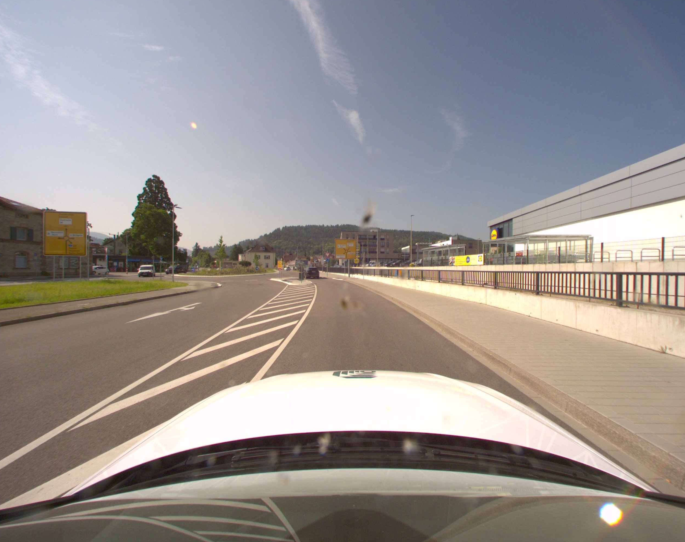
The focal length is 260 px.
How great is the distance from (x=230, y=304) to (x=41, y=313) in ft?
19.8

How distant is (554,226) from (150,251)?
95511 mm

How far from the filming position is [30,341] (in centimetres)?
620

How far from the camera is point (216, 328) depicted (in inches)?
280

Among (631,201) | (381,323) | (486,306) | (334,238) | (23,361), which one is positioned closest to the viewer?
(23,361)

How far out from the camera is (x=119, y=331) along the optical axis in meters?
7.13

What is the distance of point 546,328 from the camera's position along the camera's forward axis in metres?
6.07

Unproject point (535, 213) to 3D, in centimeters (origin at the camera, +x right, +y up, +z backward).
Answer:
(2099, 617, -2801)

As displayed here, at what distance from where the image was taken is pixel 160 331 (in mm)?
7001

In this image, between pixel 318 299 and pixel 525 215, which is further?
pixel 525 215

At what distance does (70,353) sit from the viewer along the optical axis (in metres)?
5.23

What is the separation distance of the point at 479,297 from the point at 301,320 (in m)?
7.67

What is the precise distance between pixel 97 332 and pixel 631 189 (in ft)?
95.7

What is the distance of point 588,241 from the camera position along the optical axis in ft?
68.8

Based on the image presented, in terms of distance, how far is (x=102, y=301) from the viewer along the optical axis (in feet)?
42.7

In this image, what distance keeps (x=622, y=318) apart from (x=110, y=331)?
38.5ft

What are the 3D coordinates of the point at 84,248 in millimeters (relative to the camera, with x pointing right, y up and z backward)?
(-21440, 1828, -22676)

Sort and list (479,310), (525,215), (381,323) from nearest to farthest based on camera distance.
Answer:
(381,323)
(479,310)
(525,215)

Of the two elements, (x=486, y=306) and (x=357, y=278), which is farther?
(x=357, y=278)

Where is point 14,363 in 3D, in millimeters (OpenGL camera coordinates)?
(-5668, -1574, -4768)

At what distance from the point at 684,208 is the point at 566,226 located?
9.18 metres

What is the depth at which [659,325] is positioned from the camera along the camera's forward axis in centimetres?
435

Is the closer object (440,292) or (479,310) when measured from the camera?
(479,310)
